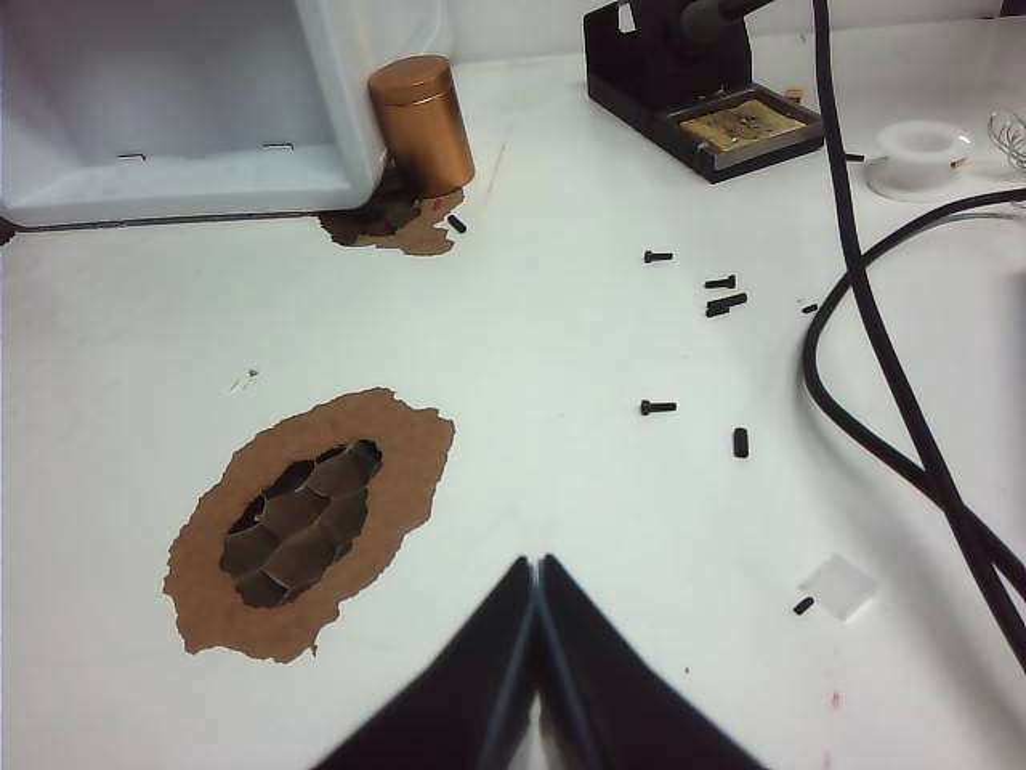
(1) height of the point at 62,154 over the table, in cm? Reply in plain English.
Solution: It's 2.7 centimetres up.
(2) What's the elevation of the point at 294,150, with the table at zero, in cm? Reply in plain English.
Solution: Its height is 2.1 centimetres.
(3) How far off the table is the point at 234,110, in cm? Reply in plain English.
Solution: Its height is 4.6 centimetres.
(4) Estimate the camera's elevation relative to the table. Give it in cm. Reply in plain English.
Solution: It's 20.3 centimetres up.
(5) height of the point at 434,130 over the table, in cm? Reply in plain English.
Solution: It's 3.6 centimetres up.
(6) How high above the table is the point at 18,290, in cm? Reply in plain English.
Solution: It's 0.0 centimetres up.
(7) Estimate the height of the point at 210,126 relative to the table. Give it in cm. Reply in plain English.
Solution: Its height is 3.7 centimetres.
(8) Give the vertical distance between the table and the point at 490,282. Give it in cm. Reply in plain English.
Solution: It's 0.0 centimetres up.
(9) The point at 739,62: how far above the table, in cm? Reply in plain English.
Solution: Its height is 3.4 centimetres.
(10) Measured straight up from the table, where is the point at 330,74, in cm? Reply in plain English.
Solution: It's 7.7 centimetres up.
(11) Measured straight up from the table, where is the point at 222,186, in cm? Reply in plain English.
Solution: It's 1.7 centimetres up.
